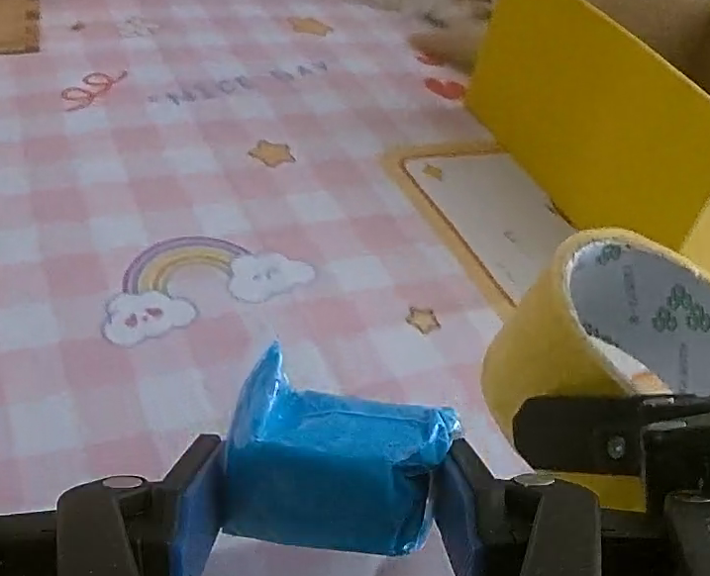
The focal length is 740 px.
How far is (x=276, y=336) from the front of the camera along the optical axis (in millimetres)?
312

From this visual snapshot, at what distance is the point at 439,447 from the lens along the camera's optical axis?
4.89 inches

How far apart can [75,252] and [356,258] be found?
0.134 meters

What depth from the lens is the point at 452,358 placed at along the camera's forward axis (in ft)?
1.067

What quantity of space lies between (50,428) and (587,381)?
188mm

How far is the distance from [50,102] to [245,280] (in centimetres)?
18.7

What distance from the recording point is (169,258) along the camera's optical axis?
0.333 m

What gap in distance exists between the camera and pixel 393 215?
39.6 cm

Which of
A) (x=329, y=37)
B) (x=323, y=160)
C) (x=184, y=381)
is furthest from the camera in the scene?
(x=329, y=37)

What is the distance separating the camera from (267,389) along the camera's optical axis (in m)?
0.131

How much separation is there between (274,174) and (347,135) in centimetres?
6.8

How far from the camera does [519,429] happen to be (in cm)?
18.2

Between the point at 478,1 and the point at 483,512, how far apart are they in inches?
22.50

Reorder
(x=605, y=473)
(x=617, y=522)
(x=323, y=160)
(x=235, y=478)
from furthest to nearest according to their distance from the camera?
(x=323, y=160), (x=605, y=473), (x=235, y=478), (x=617, y=522)

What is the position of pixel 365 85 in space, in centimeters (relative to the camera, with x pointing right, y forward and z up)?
(0.8, 50.4, 14.1)

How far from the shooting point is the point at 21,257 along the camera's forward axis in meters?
0.311

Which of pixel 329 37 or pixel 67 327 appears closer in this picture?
pixel 67 327

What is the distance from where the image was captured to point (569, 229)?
42.6 centimetres

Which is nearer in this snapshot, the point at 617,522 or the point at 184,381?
the point at 617,522

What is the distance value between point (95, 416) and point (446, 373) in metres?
0.147

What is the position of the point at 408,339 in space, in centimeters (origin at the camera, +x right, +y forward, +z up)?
(2.4, 32.8, -2.3)

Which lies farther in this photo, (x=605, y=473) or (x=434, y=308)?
(x=434, y=308)

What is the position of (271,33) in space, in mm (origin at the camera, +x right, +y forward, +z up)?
(-63, 539, 194)
